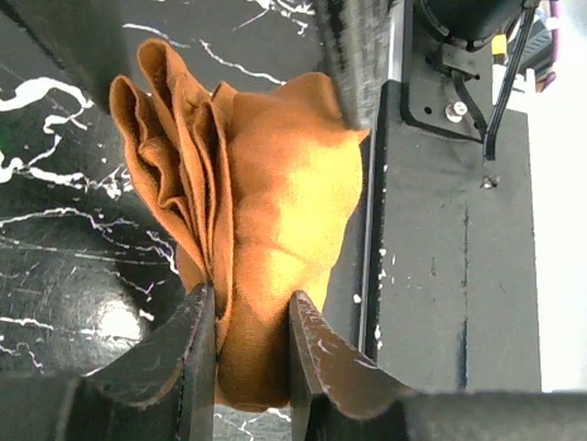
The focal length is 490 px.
What's the depth of the spot at pixel (255, 295) in this frame? Somewhere near 12.9 centimeters.
Is the spot at pixel (450, 236) nearer the camera than the spot at pixel (272, 331) is? no
In this picture, how far from the camera is the spot at pixel (75, 319)? It's 23.7 centimeters away.
Where along the depth axis is the spot at pixel (434, 330), counting from the camera? About 30.5 centimeters.
how far between the spot at pixel (434, 330) and the spot at pixel (37, 138) Straight line: 25.4 centimeters.
camera to the spot at pixel (47, 228) distance pls The spot at pixel (47, 228) sits about 24.4 centimeters away.
